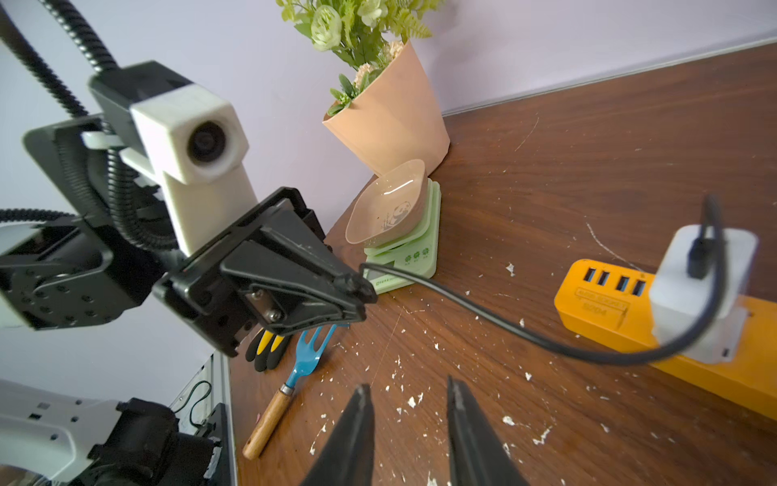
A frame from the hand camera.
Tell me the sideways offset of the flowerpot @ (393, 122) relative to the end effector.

left by 2.2 cm

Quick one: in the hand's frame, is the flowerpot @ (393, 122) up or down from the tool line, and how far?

up by 5.7 cm

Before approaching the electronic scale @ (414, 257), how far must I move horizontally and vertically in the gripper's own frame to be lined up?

right by 1.0 cm / down by 9.5 cm

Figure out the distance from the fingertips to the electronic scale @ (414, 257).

approximately 28.4 cm

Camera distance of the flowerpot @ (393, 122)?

approximately 44.3 cm

